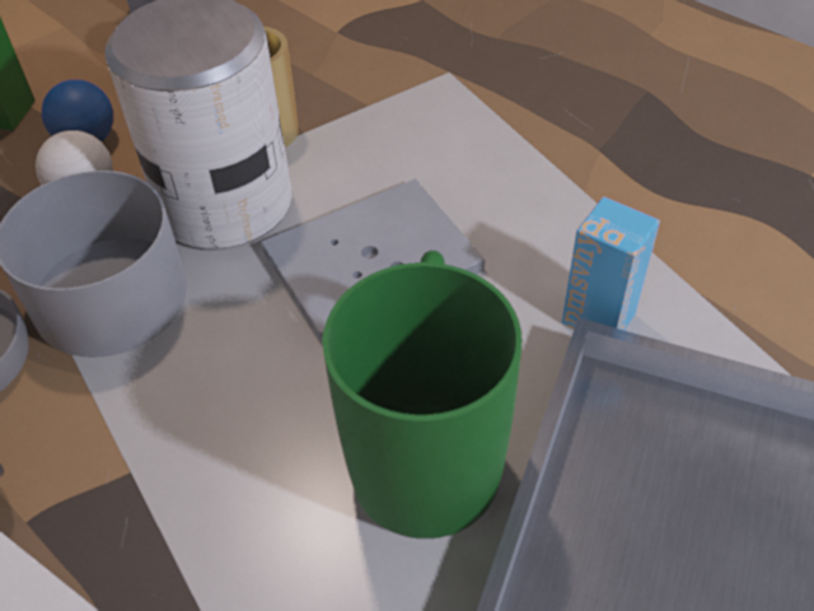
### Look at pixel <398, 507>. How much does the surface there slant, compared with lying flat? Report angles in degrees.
87

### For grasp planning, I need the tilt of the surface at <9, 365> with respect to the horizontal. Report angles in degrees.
84

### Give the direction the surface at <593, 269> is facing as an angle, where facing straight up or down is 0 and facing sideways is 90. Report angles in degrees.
90

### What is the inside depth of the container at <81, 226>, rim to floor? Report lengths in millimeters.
47

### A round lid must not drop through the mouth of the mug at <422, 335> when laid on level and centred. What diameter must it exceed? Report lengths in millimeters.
67

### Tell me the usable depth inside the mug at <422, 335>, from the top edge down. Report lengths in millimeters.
90

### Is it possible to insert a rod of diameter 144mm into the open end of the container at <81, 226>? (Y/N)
N

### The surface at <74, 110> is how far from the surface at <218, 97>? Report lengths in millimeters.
144

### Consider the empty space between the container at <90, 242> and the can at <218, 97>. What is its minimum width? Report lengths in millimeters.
7

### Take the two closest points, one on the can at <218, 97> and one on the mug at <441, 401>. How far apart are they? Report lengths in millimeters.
114

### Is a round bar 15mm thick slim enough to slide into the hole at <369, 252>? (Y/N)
N

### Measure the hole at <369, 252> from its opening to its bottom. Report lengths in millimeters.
5

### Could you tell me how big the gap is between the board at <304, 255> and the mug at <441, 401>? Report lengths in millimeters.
40

